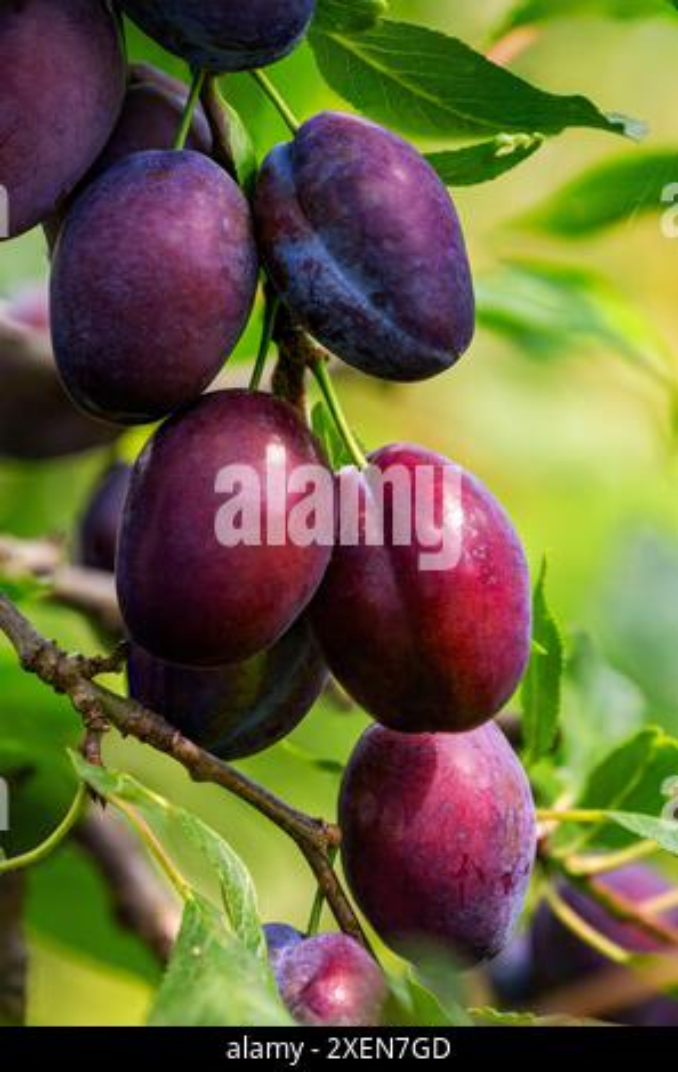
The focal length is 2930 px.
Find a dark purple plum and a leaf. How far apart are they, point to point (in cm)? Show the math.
Dark purple plum: at (430, 607), depth ≈ 44.2 cm
Leaf: at (446, 87), depth ≈ 48.1 cm
Offset in the image plane ≈ 8.4 cm
Depth offset = 48.1 − 44.2 = 3.9 cm
Straight-line distance = √(offset in the image plane² + depth offset²) = √(8.4² + 3.9²) = 9.3 cm
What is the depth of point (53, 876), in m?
0.651
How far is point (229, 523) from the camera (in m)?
0.429
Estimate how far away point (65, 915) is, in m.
0.659
